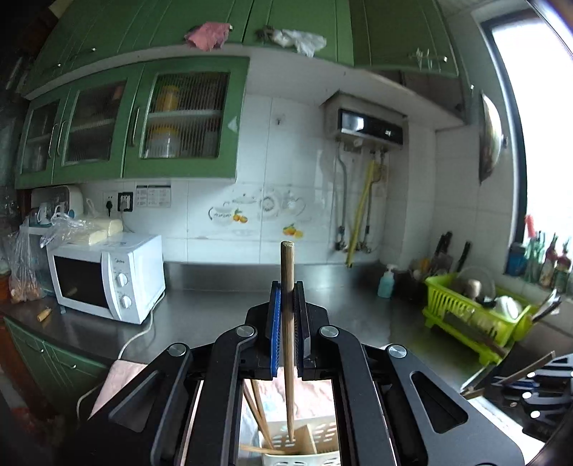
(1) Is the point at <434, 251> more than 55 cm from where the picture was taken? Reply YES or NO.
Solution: YES.
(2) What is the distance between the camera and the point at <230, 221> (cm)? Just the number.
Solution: 92.9
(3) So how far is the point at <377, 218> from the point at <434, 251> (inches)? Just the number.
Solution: 14.7
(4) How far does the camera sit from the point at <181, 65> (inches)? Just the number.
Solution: 19.1
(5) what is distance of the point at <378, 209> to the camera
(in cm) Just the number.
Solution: 107.4
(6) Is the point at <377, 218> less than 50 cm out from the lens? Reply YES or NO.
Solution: NO.
